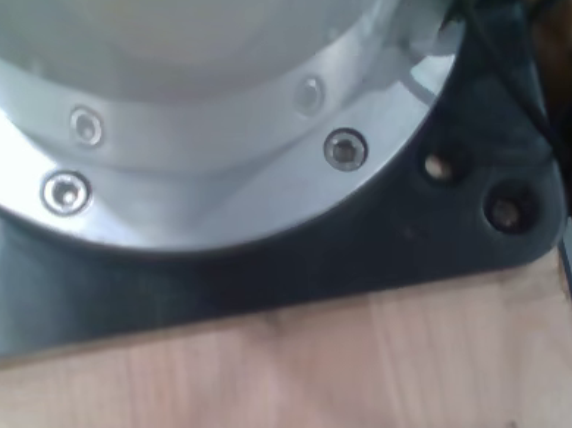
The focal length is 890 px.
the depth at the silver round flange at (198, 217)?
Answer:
17.1cm.
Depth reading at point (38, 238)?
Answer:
18.1cm.
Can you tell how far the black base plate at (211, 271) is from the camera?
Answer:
18.2cm.
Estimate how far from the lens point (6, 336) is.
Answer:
17.6cm.
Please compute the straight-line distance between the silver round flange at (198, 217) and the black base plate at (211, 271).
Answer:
1.5cm.
